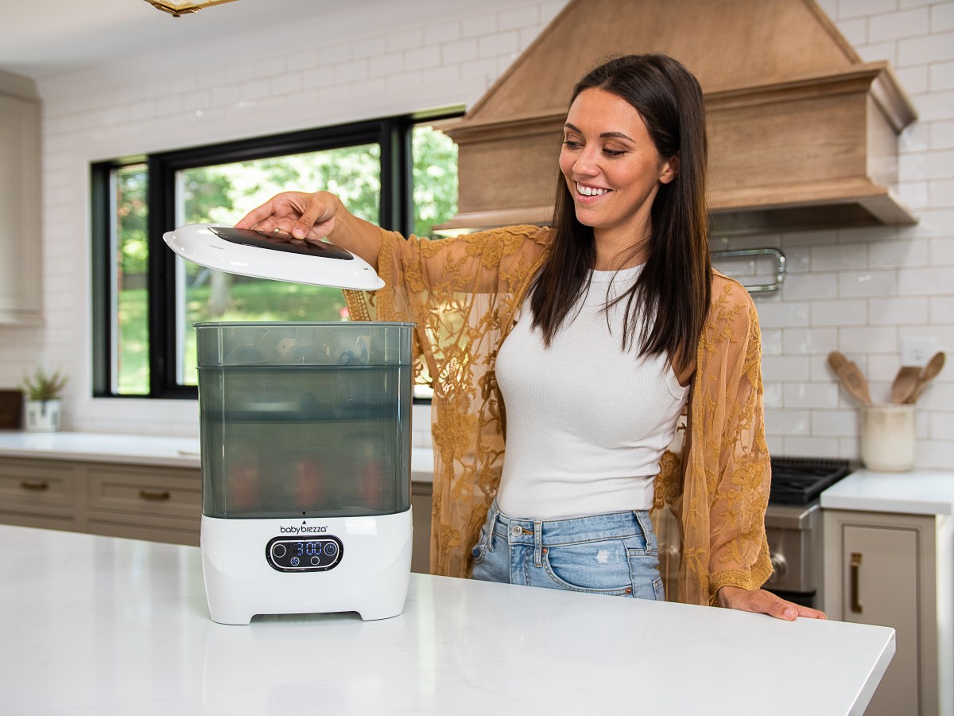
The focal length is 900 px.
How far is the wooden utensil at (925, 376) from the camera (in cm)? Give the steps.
Edge pixels: (943, 352), (910, 404)
Physical span across the line of sight ≈ 16.2 cm
Span in the image = sqrt((943 - 910)^2 + (404 - 352)^2) = 62 px
Depth = focal length * physical span / span in the image = 900 * 16.2 / 62 = 235.2 cm
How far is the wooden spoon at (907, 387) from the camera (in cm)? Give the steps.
Edge pixels: (913, 366), (894, 404)
Physical span across the line of sight ≈ 11.4 cm
Span in the image = sqrt((913 - 894)^2 + (404 - 366)^2) = 42 px
Depth = focal length * physical span / span in the image = 900 * 11.4 / 42 = 244.3 cm
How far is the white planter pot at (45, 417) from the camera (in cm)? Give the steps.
Edge pixels: (24, 415), (61, 415)
Physical span across the line of sight ≈ 15.5 cm
Span in the image = 61 - 24 = 37 px
Depth = focal length * physical span / span in the image = 900 * 15.5 / 37 = 377.0 cm
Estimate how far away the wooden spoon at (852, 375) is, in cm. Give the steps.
Edge pixels: (833, 350), (870, 405)
Physical span across the line of sight ≈ 18.0 cm
Span in the image = sqrt((870 - 833)^2 + (405 - 350)^2) = 66 px
Depth = focal length * physical span / span in the image = 900 * 18.0 / 66 = 245.5 cm
